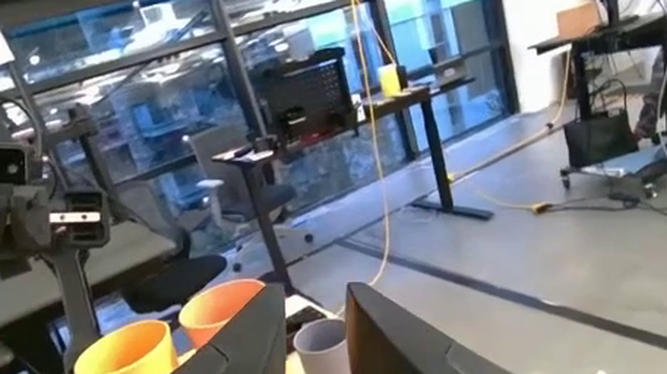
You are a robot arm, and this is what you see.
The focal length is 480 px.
(1) how far should the hand go to the side and up or down to be in front of the orange-yellow cup at pixel (215, 306)
Solution: Approximately 70 mm to the left and 187 mm down.
